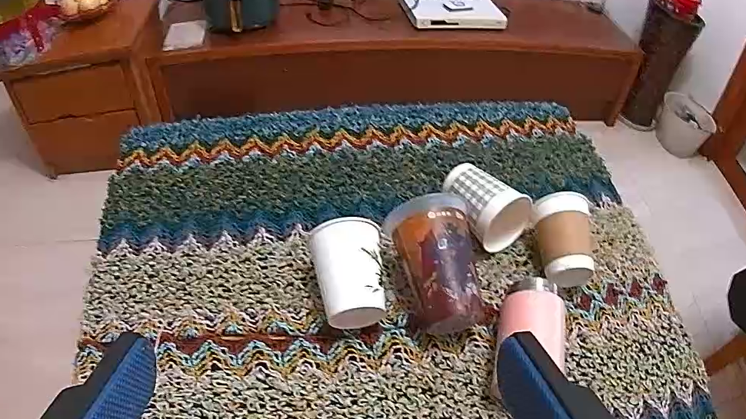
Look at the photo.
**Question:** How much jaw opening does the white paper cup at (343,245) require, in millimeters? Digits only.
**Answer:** 57

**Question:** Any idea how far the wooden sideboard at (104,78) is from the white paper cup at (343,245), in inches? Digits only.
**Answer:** 44.0

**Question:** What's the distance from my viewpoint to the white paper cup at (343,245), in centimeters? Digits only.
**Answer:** 42.1

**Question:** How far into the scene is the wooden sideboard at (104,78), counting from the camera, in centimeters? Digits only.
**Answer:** 123.3

